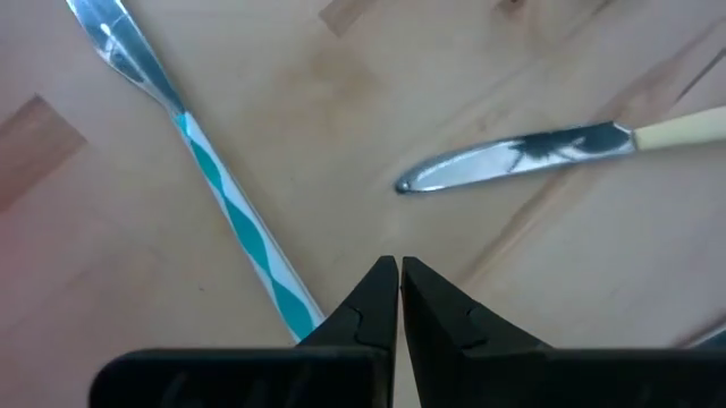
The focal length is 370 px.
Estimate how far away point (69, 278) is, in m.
0.138
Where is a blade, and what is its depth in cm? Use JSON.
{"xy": [520, 154], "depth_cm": 15.6}
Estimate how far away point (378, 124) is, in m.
0.148
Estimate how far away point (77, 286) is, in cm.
13.9
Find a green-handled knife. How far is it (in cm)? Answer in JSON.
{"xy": [104, 17], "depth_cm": 13.1}
